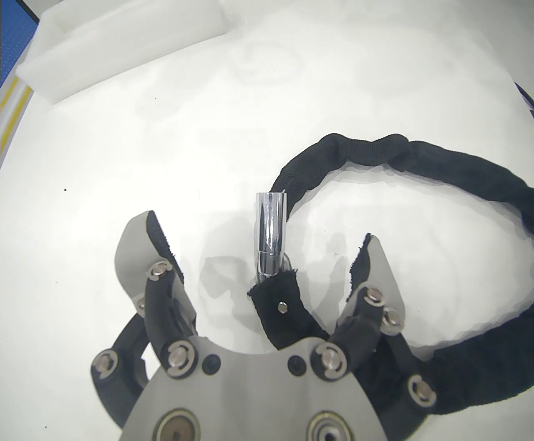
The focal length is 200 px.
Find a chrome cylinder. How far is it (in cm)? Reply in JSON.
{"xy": [270, 228], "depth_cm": 11.7}
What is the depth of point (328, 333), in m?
0.128
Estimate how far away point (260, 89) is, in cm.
19.4
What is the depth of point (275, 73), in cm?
19.7
